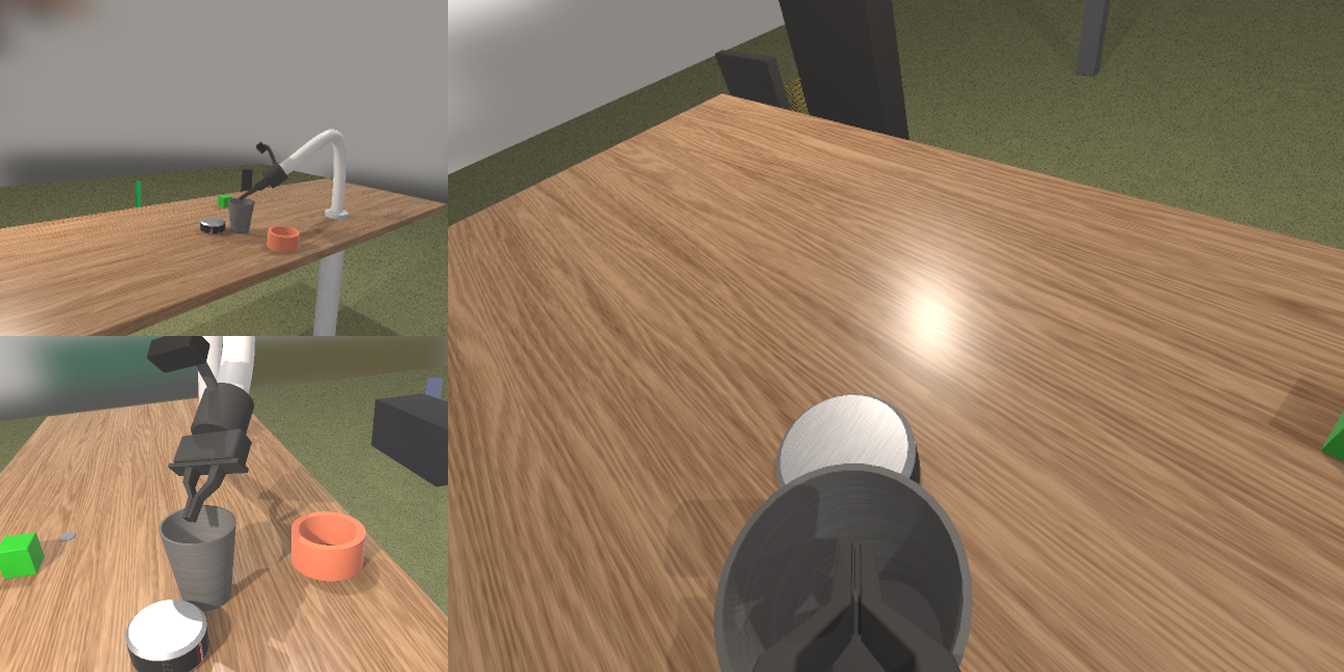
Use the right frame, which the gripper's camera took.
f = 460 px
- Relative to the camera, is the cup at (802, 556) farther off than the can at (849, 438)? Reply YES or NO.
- NO
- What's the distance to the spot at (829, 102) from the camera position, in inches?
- ~59.6 inches
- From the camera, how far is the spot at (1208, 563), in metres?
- ~0.241 metres
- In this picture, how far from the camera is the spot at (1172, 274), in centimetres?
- ~37.8 centimetres
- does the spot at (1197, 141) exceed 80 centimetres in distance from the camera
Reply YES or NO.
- YES
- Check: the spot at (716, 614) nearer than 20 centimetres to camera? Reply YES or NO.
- YES
